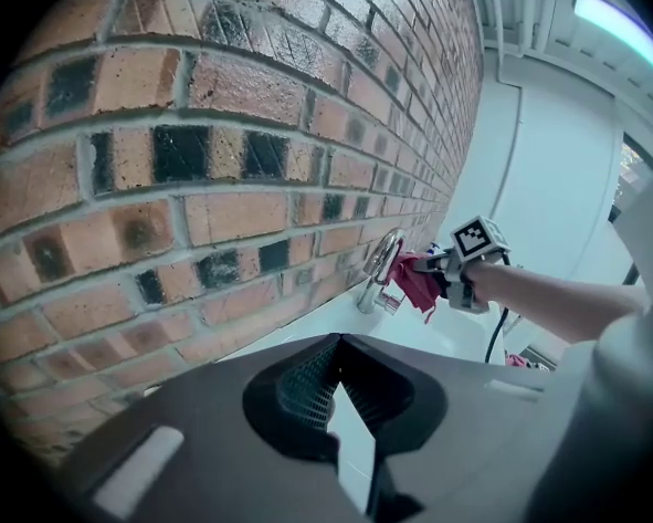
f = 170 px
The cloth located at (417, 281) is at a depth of 0.338 m.
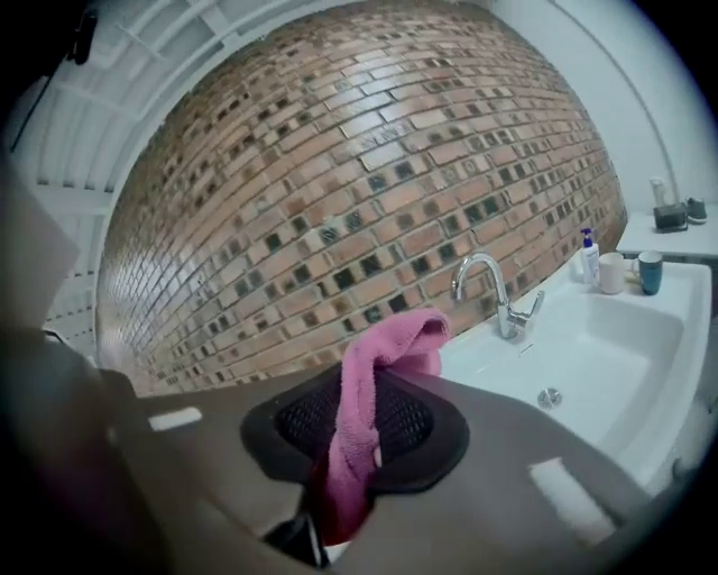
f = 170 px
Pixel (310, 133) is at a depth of 0.373 m.
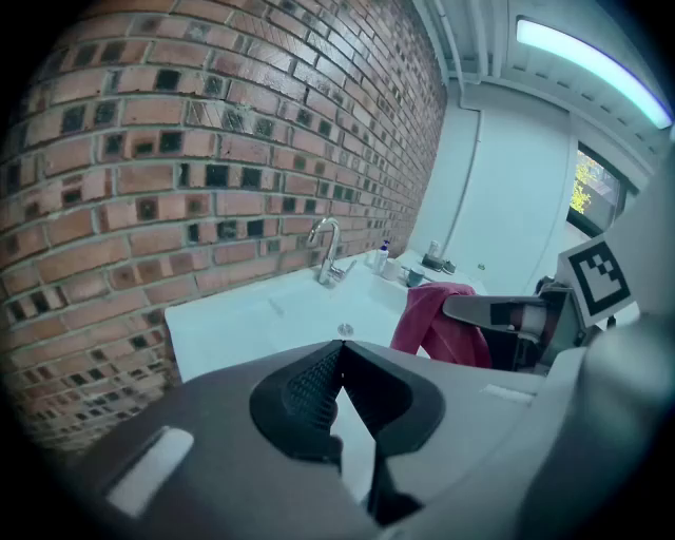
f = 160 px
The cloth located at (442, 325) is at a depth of 0.146 m.
